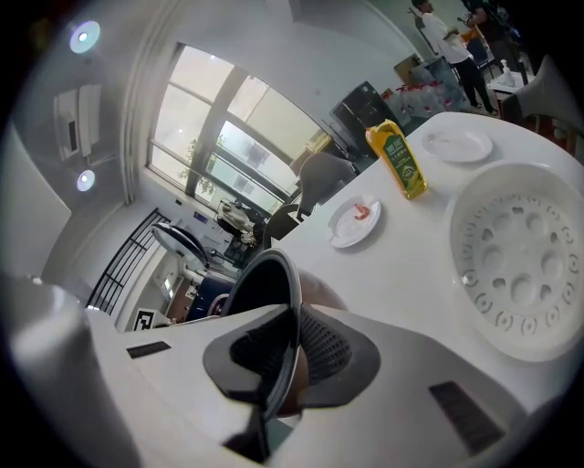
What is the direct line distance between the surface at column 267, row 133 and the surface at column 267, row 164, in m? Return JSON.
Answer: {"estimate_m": 0.784}
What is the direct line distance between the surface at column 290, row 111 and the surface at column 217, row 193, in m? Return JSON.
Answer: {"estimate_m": 3.182}
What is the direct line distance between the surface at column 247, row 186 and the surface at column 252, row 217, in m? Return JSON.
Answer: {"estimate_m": 0.932}
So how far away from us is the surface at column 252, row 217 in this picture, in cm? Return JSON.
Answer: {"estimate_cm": 400.9}
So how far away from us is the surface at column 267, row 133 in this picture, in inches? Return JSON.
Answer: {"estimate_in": 109.8}
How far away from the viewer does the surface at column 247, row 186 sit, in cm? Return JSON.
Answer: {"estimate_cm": 383.5}
